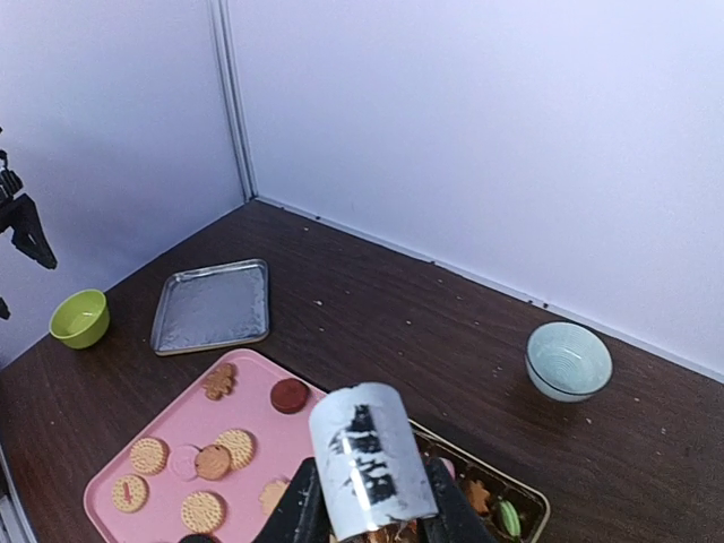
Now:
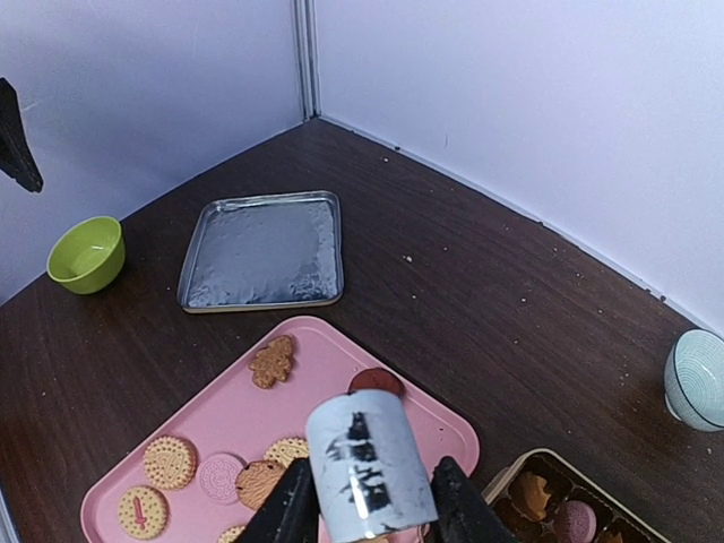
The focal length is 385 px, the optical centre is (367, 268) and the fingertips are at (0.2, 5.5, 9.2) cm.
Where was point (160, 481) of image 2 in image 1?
[142, 468]
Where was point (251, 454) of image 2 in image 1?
[205, 443]
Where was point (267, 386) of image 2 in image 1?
[215, 398]
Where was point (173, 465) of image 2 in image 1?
[151, 456]
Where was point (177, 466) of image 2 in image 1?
[154, 456]
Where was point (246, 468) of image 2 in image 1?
[200, 452]
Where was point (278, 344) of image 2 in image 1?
[223, 369]
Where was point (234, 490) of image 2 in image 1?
[194, 468]
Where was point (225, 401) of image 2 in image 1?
[187, 411]
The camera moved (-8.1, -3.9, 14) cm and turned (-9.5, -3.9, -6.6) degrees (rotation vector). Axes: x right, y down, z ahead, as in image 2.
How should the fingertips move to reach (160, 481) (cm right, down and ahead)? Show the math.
Same point in image 1: (142, 468)
Lens distortion: large, but it has little effect on this depth
Without the rotation = (142, 468) rotated by (9.5, 3.9, 6.6) degrees = (172, 365)
Shift in y = 365 - 481 = -116 px
Pixels from centre = 365 - 268 = 97 px
Depth = (focal length × move down - pixels from centre × move ahead) / shift = (385 × (-3.9) - 97 × 14) / (-116) = (-1501.5 - 1358) / (-116) = -2859.5 / (-116) = 24.7 cm
Right of the camera ≈ -16.8 cm
Down from the camera ≈ 17.2 cm
Offset = (right, down, depth) - fingertips = (-16.8, 17.2, 24.7) - (0.2, 5.5, 9.2) = (-17.0, 11.7, 15.5) cm
If I closed now, would that point be between the fingertips? no
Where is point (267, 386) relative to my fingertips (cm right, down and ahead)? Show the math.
Same point in image 1: (215, 398)
Lens distortion: too large to triangulate
Depth by eye ≈ 32.2 cm
Right of the camera ≈ -8.8 cm
Down from the camera ≈ 10.4 cm
Offset = (right, down, depth) - fingertips = (-8.8, 10.4, 32.2) - (0.2, 5.5, 9.2) = (-9.0, 4.9, 23.0) cm
If I closed now, would that point be between the fingertips? no
